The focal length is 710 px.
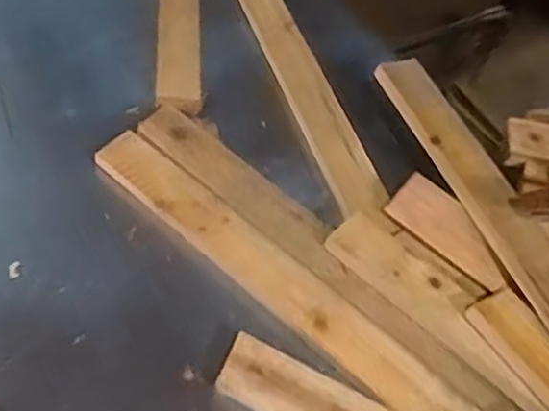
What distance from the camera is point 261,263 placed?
2.195 ft

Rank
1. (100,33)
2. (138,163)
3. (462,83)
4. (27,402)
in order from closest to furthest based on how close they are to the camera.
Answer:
(27,402)
(138,163)
(100,33)
(462,83)

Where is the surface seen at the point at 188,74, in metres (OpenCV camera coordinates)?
(-0.101, -0.154, 0.813)

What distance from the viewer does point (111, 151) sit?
0.721 metres

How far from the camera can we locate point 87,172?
0.724 metres

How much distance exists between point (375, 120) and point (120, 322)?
1.259ft

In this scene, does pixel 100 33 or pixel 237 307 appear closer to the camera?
pixel 237 307

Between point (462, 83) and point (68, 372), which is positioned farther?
point (462, 83)

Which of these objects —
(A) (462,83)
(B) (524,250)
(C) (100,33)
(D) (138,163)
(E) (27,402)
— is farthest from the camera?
(A) (462,83)

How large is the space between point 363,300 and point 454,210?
0.406 feet

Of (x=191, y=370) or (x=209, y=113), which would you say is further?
(x=209, y=113)

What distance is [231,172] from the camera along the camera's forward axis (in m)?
0.728

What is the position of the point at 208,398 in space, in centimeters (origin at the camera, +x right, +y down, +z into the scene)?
(-5.5, 15.6, 58.9)

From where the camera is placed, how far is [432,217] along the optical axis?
0.688 metres

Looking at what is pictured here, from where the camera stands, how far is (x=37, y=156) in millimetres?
748

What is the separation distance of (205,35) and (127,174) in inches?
9.46

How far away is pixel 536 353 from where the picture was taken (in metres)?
0.603

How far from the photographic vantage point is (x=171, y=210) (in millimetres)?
691

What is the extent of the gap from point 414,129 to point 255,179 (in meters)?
0.169

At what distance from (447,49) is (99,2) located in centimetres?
81.7

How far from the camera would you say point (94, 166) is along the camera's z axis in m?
0.718

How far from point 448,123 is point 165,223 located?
299 mm

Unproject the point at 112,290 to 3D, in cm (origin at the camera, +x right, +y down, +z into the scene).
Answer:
(-15.1, 7.8, 65.2)
